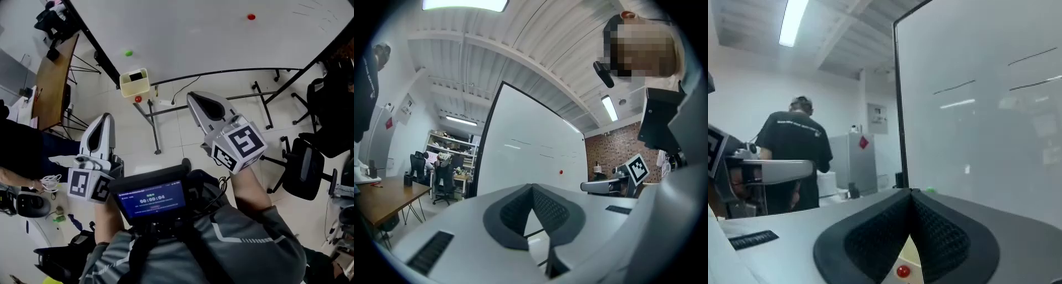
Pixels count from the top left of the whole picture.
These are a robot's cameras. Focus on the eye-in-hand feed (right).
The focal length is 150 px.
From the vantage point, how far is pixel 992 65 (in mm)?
290

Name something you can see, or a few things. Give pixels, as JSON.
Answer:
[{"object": "box", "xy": [910, 275]}]

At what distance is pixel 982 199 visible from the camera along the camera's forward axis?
328 mm

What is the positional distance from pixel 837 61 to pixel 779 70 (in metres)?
1.166

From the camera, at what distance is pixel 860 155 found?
2.625 metres

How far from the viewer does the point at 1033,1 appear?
17.3cm

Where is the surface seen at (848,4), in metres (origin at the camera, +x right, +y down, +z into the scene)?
(-0.582, -1.793, 1.585)

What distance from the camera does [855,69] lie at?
132.07 inches

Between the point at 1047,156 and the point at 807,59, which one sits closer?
the point at 1047,156

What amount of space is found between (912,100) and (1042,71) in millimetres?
377

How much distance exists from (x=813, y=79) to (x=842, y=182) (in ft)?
6.592

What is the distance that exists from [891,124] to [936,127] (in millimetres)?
3256

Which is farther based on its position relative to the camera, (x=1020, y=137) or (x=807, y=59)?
(x=807, y=59)

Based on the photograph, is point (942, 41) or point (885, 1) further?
point (885, 1)

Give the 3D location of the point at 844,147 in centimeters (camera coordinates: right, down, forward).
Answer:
(-65.3, 8.9, 252.5)

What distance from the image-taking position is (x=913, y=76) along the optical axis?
0.480m

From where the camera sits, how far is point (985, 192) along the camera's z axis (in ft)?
1.058

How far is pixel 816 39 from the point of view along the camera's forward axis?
7.346 feet
